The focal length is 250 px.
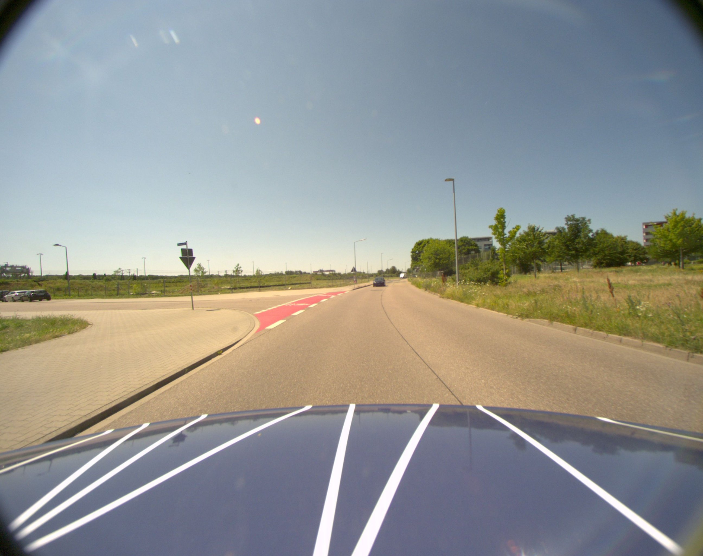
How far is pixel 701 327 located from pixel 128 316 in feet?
67.0

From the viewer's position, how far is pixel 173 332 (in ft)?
26.3

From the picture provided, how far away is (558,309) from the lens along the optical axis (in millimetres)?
8130

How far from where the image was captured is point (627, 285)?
17260 mm

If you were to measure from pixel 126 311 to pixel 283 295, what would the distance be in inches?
475

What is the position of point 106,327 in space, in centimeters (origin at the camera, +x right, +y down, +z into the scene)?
(-924, 176, 928)

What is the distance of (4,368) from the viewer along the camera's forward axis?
15.9 feet

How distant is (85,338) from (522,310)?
14186mm

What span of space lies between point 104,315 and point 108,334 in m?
8.31

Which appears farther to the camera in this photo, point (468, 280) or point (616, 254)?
point (616, 254)

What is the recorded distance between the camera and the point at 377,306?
543 inches

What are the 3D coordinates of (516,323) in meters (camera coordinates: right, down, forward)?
(5.47, 1.42, 8.26)

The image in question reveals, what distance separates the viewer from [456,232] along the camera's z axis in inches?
675

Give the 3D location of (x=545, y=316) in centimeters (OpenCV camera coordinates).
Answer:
(584, 108, 749)

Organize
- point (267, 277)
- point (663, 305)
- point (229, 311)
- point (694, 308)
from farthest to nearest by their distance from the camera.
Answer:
point (267, 277) → point (229, 311) → point (663, 305) → point (694, 308)

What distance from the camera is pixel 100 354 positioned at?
5668 millimetres

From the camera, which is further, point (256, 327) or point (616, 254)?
point (616, 254)

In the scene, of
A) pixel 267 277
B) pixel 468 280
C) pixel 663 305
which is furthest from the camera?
pixel 267 277

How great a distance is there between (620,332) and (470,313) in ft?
17.4

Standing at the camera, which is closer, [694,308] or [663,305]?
[694,308]

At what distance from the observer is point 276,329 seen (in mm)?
8443

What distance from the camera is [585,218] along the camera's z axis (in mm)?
37024

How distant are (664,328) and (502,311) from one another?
441 centimetres
